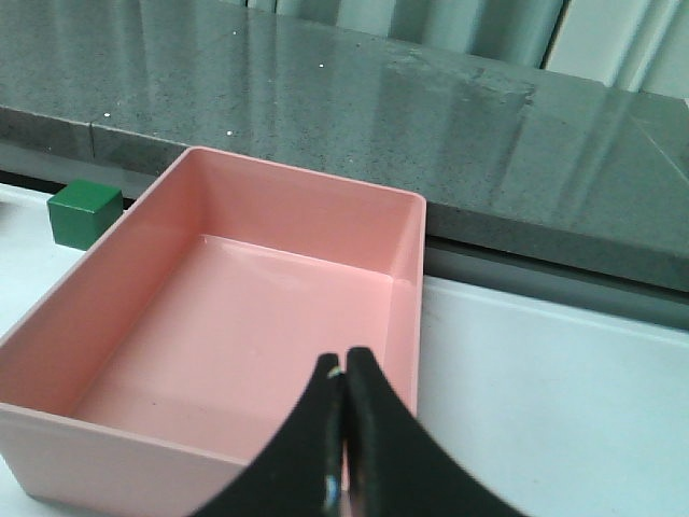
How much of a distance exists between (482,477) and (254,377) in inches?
7.46

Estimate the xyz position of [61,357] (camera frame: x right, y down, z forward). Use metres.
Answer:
(-0.185, 0.074, 0.355)

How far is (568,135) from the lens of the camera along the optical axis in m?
0.77

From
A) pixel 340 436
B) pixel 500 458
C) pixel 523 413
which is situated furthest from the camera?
pixel 523 413

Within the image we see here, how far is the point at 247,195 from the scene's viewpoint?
53.5 centimetres

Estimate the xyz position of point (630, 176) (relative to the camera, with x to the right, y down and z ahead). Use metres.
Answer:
(0.367, -0.089, 0.678)

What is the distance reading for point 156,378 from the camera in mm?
411

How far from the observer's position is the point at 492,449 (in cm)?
41.8

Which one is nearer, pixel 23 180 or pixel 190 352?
pixel 190 352

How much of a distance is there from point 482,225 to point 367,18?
27.10 inches

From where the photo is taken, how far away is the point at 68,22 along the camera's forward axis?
2.561ft

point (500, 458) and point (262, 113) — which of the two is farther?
point (262, 113)

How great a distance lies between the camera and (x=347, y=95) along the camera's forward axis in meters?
0.74

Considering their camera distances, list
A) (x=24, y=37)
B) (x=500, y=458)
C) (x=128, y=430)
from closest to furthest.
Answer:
1. (x=128, y=430)
2. (x=500, y=458)
3. (x=24, y=37)

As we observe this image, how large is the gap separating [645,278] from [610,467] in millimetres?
215

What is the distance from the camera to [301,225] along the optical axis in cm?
54.7

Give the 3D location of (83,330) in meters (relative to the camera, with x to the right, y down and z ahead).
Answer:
(-0.181, 0.059, 0.375)

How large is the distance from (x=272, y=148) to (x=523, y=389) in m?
0.34

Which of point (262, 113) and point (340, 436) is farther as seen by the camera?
point (262, 113)

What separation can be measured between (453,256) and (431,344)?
0.378 ft

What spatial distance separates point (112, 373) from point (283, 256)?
8.30 inches

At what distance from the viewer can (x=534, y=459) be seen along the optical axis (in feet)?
1.37

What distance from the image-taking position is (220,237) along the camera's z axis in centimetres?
56.8
